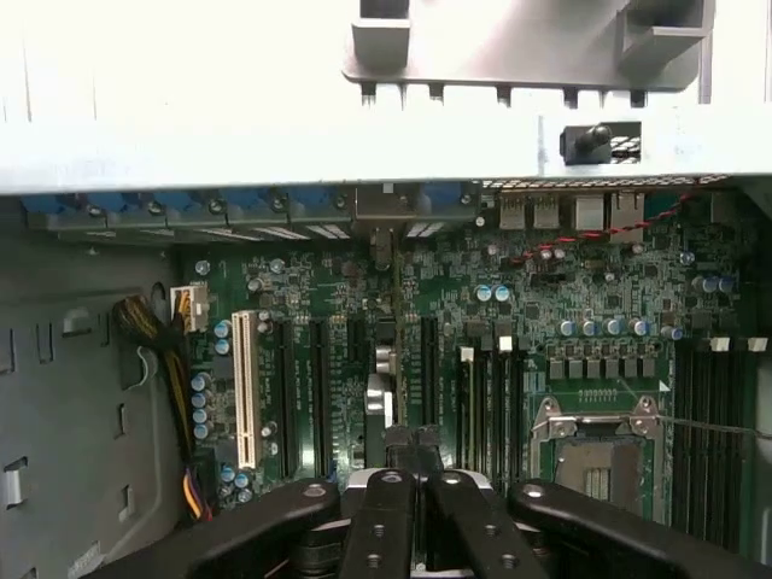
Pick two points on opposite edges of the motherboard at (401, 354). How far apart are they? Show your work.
Actual size ≈ 27.8 cm
Edges: (189, 351), (679, 358)
Apparent size = √((679 − 189)² + (358 − 351)²) = 490 px
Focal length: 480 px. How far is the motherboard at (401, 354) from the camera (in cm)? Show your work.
Distance = focal length × actual size ÷ apparent size = 480 × 27.8 ÷ 490 = 27.2 cm
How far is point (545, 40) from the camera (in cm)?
27.2
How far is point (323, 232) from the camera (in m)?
0.20
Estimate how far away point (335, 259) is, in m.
0.26
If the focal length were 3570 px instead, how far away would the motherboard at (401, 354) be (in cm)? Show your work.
Distance = focal length × actual size ÷ apparent size = 3570 × 27.8 ÷ 490 = 202.5 cm
